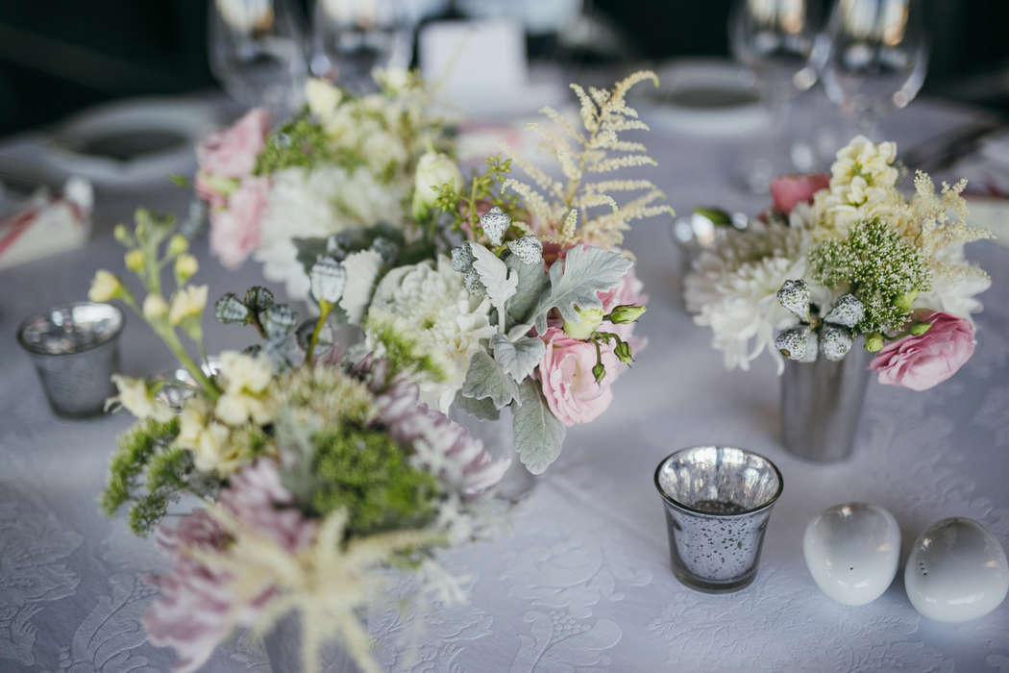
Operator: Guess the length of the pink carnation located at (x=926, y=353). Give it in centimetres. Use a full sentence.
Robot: Measured along its longest side, the pink carnation located at (x=926, y=353) is about 5.5 cm.
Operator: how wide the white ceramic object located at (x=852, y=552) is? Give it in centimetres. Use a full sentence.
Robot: The physical width of the white ceramic object located at (x=852, y=552) comes out to 4.9 cm.
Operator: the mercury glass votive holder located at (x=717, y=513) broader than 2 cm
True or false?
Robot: True
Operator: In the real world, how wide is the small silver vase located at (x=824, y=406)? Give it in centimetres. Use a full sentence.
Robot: To fit around the small silver vase located at (x=824, y=406), the fingers should spread 4.7 cm.
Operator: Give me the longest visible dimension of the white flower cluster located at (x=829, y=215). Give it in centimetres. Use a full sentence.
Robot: The overall length of the white flower cluster located at (x=829, y=215) works out to 15.9 cm.
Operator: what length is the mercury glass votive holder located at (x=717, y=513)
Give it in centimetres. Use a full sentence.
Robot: Measured end to end, the mercury glass votive holder located at (x=717, y=513) is approximately 7.5 cm.
